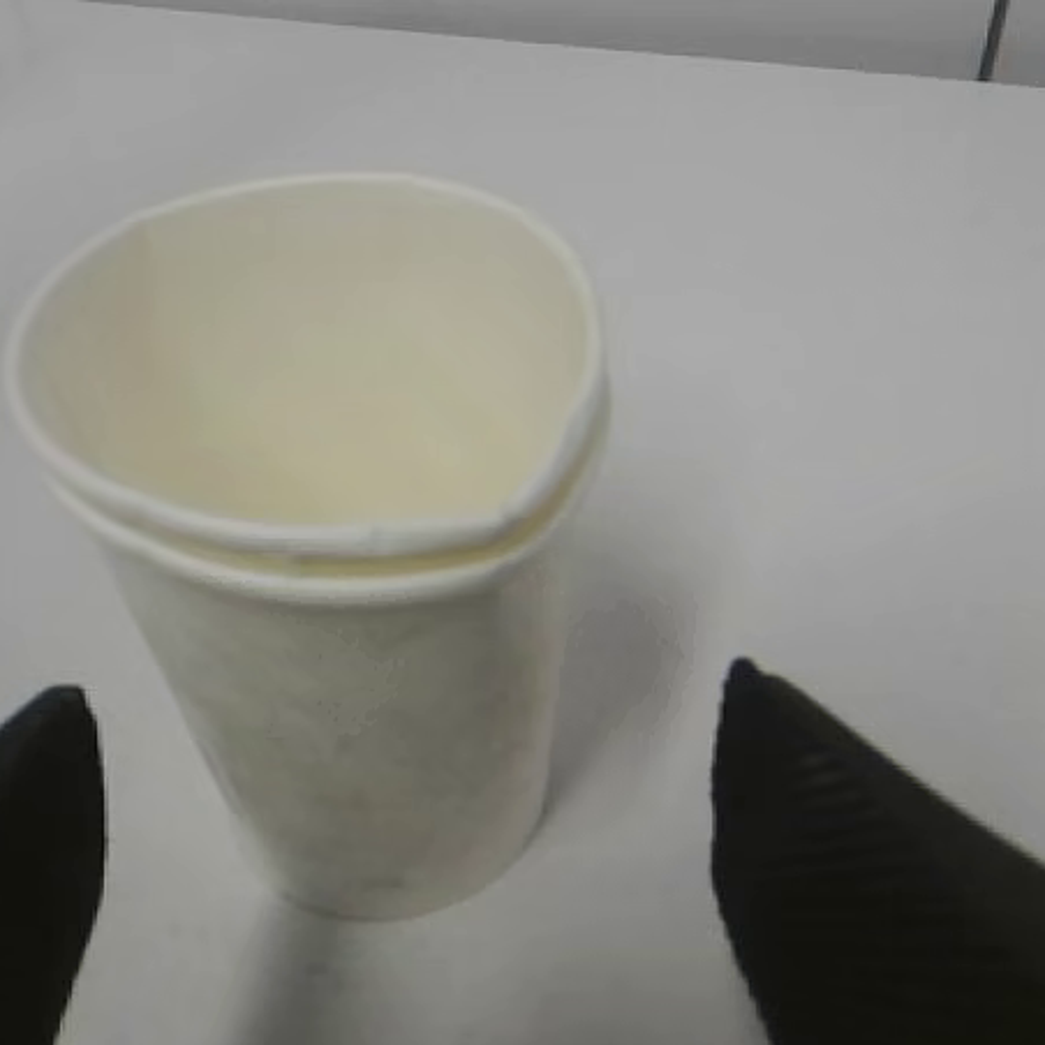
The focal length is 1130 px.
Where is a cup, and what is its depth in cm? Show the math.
Position in the image: (310, 398)
Endpoints: (216, 190), (542, 800)
Size in the image = sqrt((542 - 216)**2 + (800 - 190)**2) = 692 px
True size ~ 10.1 cm
Depth = focal length * true size / size in the image = 1130 * 10.1 / 692 = 16.5 cm
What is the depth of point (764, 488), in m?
0.234
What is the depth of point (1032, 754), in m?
0.183
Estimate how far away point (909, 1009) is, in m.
0.080
